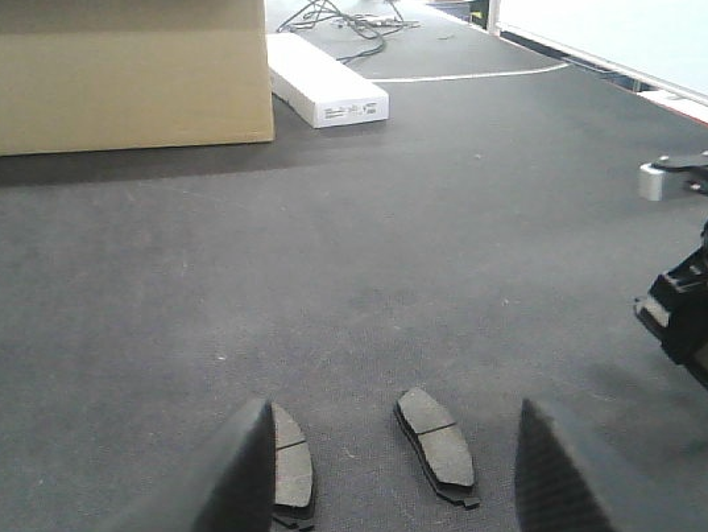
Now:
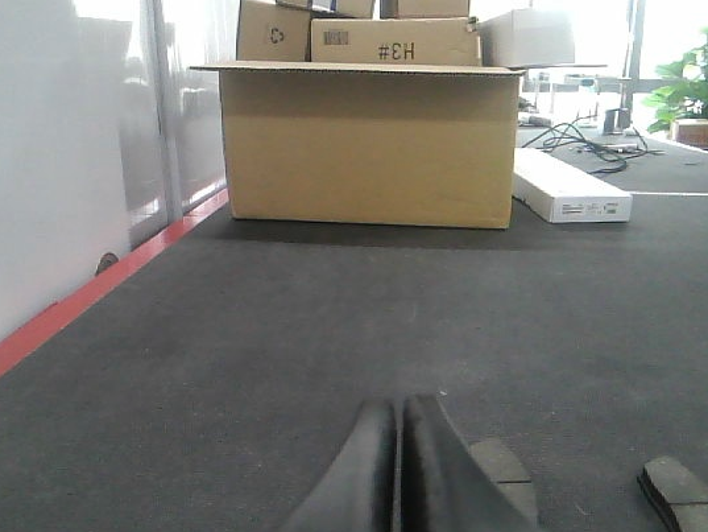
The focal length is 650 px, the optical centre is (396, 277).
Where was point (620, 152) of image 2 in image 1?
[378, 26]
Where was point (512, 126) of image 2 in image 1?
[260, 33]
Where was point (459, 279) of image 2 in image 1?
[227, 213]
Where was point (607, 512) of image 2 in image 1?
[370, 451]
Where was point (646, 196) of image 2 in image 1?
[403, 83]
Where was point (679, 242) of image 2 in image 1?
[432, 140]
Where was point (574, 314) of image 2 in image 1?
[340, 242]
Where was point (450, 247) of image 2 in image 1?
[215, 172]
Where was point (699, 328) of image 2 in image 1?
[446, 240]
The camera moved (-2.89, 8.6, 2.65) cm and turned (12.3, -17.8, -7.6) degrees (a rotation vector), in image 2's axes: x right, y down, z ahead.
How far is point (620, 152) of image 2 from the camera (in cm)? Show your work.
Match in image 1: (378, 26)
Lens distortion: small
Corrected for the turn = (378, 26) rotated by (-12.3, 17.8, 7.6) degrees = (605, 182)
Disparity in y = 182 − 152 = 30 px
Pixels from centre = 182 − 277 = -95 px
Depth = (focal length × move down − pixels from centre × move ahead) ÷ disparity = (650 × 8.6 − (-95) × 2.65) ÷ 30 = (5590 − (-251.75)) ÷ 30 = 5841.75 ÷ 30 = 194.7 cm
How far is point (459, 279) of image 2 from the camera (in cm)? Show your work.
Match in image 1: (227, 213)
Lens distortion: small
Corrected for the turn = (227, 213) rotated by (-12.3, 17.8, 7.6) degrees = (433, 346)
Disparity in y = 346 − 279 = 67 px
Pixels from centre = 346 − 277 = 69 px
Depth = (focal length × move down − pixels from centre × move ahead) ÷ disparity = (650 × 8.6 − 69 × 2.65) ÷ 67 = (5590 − 182.85) ÷ 67 = 5407.15 ÷ 67 = 80.7 cm
